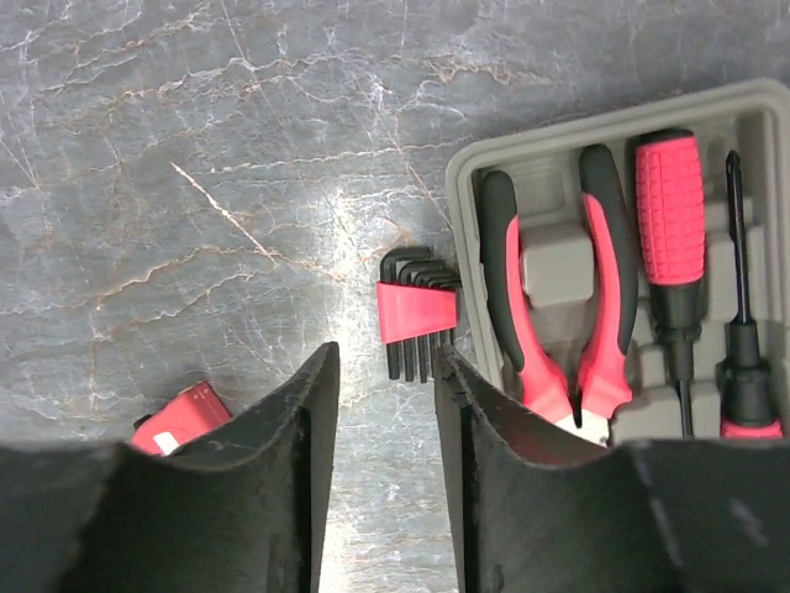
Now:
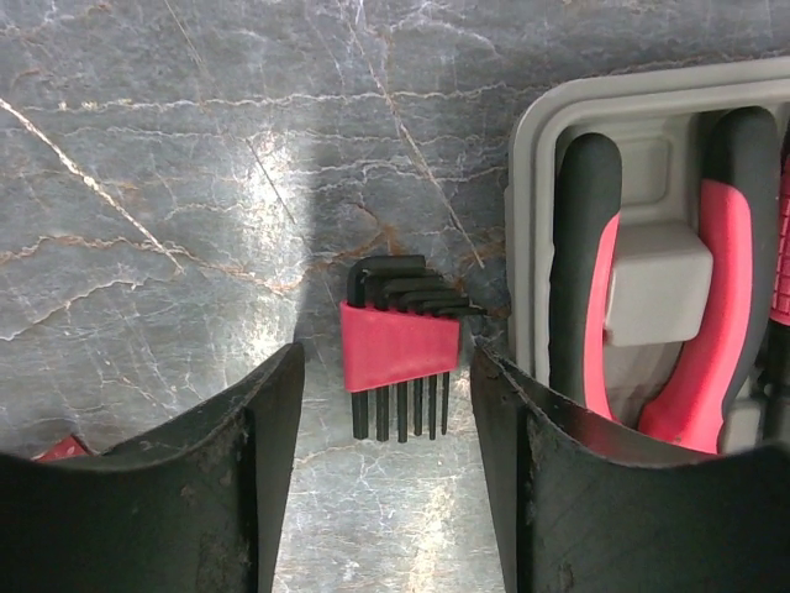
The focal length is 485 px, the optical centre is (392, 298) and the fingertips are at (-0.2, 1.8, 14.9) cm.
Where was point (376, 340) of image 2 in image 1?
[400, 307]
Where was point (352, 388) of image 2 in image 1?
[385, 340]
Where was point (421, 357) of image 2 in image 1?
[431, 318]
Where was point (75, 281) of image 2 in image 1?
[214, 276]
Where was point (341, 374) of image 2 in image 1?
[379, 333]
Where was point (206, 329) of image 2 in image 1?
[292, 305]
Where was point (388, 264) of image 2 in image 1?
[405, 256]
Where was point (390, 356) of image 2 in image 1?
[410, 318]
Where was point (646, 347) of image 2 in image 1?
[568, 308]
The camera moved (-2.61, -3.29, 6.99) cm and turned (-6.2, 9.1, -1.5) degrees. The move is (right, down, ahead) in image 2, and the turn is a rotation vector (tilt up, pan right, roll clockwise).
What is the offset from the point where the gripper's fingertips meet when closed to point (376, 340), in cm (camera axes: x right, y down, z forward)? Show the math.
Same point in image 1: (400, 307)
Lens distortion: small
Without the rotation = (400, 307) rotated by (6.2, -9.1, 1.5) degrees = (323, 253)
Parallax in y = 253 − 340 = -87 px
Pixels from centre = 253 − 298 = -45 px
Depth = (focal length × move down − pixels from centre × move ahead) / parallax = (485 × (-3.29) − (-45) × 6.99) / (-87) = (-1595.65 − (-314.55)) / (-87) = -1281.1 / (-87) = 14.7 cm
Right of the camera = (x − centre x) × depth / focal length = (376 − 392) × 14.7 / 485 = -0.5 cm
Down from the camera = (y − centre y) × depth / focal length = (340 − 298) × 14.7 / 485 = 1.3 cm
Offset = (right, down, depth) − fingertips = (-0.5, 1.3, 14.7) − (-0.2, 1.8, 14.9) = (-0.3, -0.5, -0.2) cm
Between the fingers? yes
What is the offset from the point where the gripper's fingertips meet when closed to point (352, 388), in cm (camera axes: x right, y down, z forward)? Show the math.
Same point in image 1: (385, 340)
Lens distortion: small
Without the rotation = (385, 340) rotated by (6.2, -9.1, 1.5) degrees = (307, 286)
Parallax in y = 286 − 388 = -102 px
Pixels from centre = 286 − 298 = -12 px
Depth = (focal length × move down − pixels from centre × move ahead) / parallax = (485 × (-3.29) − (-12) × 6.99) / (-102) = (-1595.65 − (-83.88)) / (-102) = -1511.77 / (-102) = 14.8 cm
Right of the camera = (x − centre x) × depth / focal length = (352 − 392) × 14.8 / 485 = -1.2 cm
Down from the camera = (y − centre y) × depth / focal length = (388 − 298) × 14.8 / 485 = 2.7 cm
Offset = (right, down, depth) − fingertips = (-1.2, 2.7, 14.8) − (-0.2, 1.8, 14.9) = (-1.0, 0.9, -0.1) cm
Between the fingers? yes
